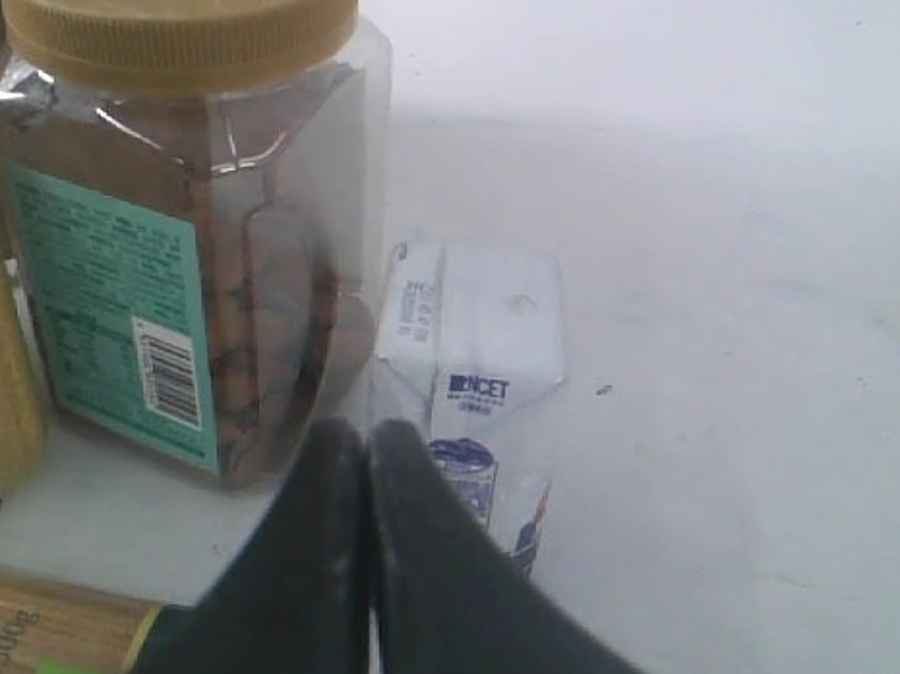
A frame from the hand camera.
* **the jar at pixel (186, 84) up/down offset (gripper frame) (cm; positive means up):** 3
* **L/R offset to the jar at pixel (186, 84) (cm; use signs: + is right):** -4
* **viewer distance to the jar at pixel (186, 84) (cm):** 23
